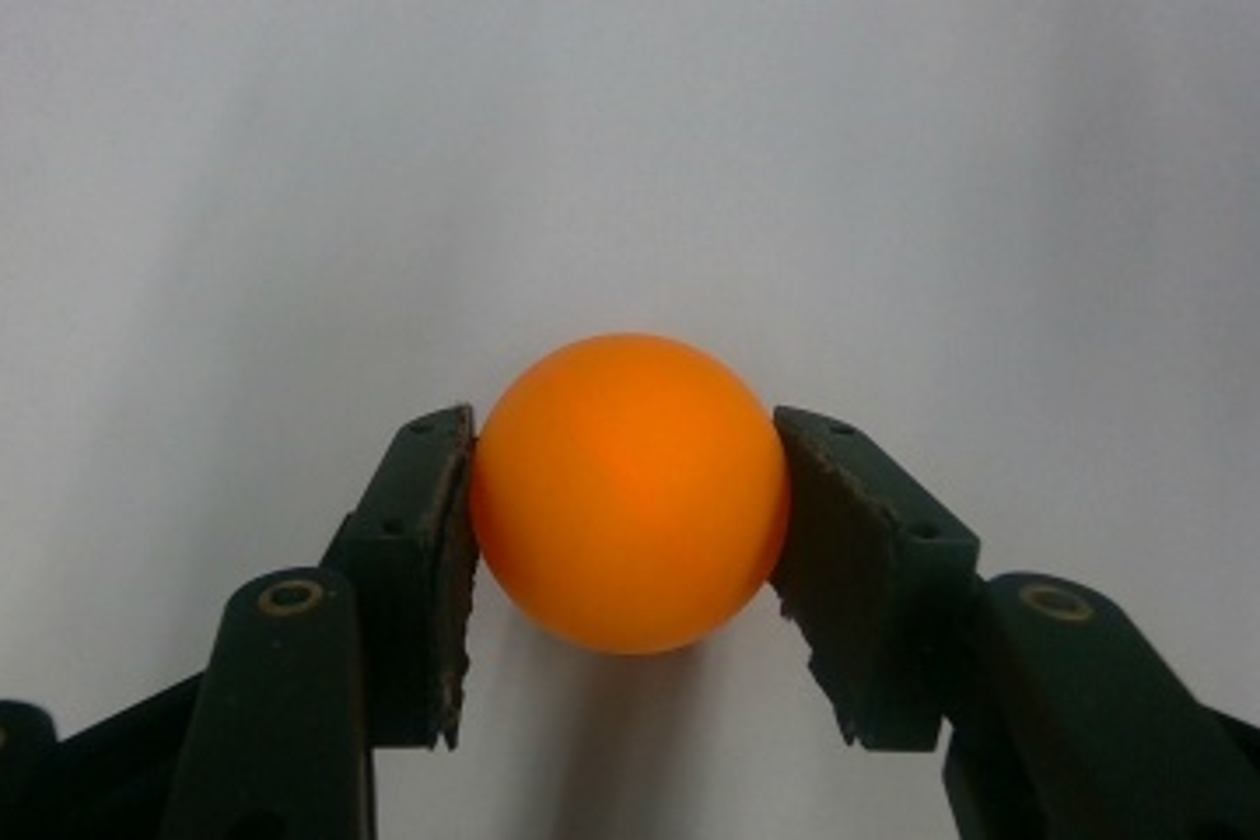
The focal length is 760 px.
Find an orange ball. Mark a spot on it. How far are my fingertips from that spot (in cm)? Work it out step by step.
Where the fingertips would meet: at (621, 470), depth ~ 11.4 cm
Orange ball: at (631, 474), depth ~ 7.5 cm
Ahead = object depth - fingertip depth = 7.5 - 11.4 = -3.9 cm
Right of the fingertips ~ -0.2 cm
Down from the fingertips ~ -0.2 cm
Total distance = sqrt(ahead**2 + right**2 + down**2) = sqrt((-3.9)**2 + (-0.2)**2 + (-0.2)**2) = 3.9 cm
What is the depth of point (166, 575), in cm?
13.7
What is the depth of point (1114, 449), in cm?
13.3
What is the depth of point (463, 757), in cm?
12.5
